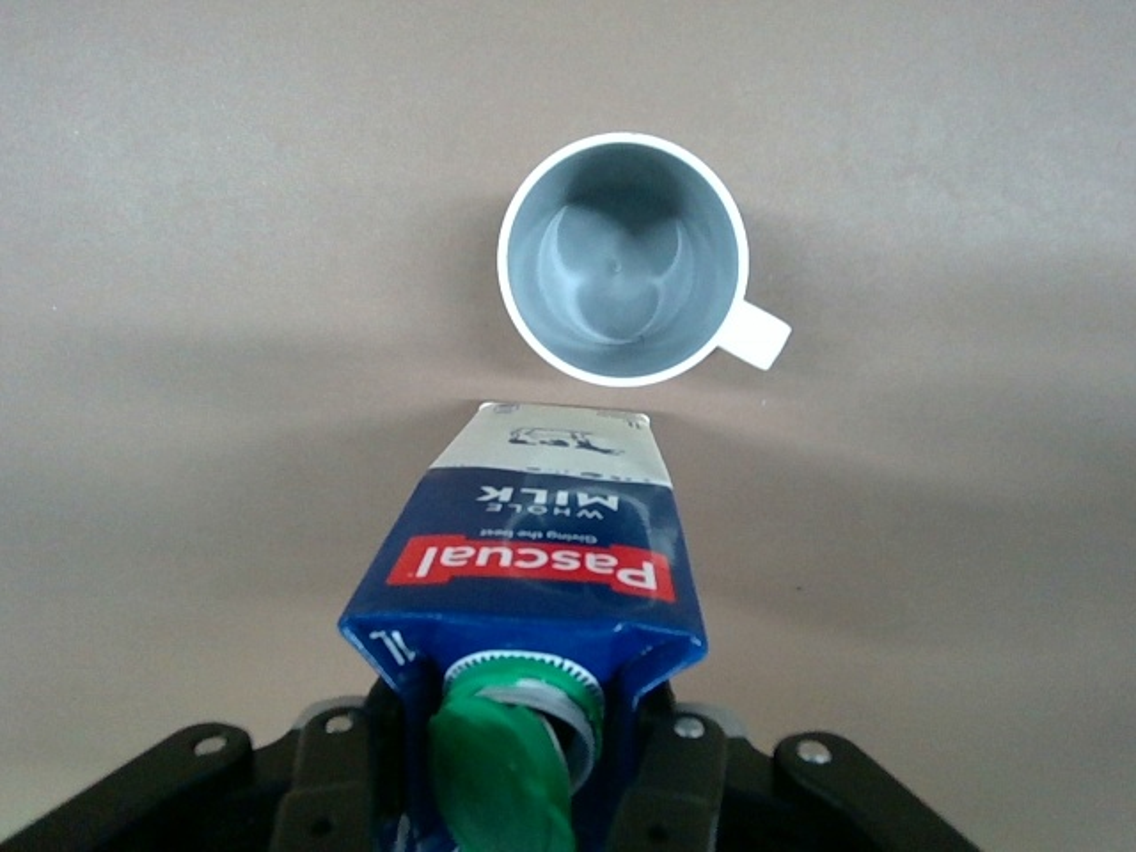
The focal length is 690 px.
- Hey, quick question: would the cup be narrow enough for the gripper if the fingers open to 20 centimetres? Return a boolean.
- true
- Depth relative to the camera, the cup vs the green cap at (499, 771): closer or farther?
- farther
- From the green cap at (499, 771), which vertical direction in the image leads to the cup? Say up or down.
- up
